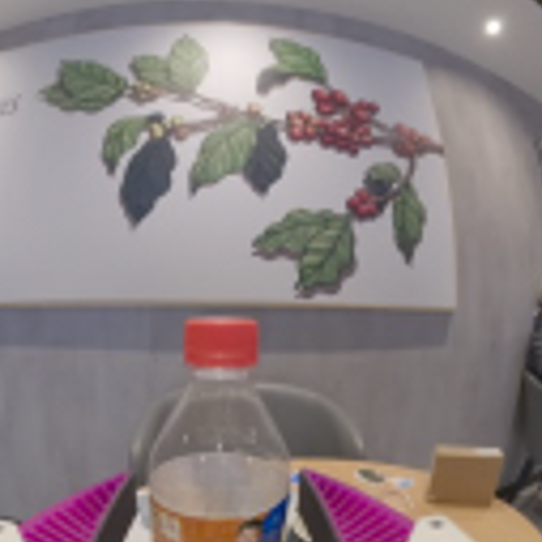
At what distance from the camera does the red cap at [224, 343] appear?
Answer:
5.7 in
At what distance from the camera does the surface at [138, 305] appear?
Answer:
47.3 in
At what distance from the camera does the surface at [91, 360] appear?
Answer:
46.6 in
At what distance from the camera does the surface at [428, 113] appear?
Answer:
58.8 in
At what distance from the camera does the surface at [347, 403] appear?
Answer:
52.5 in
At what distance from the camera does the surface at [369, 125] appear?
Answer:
55.8 in
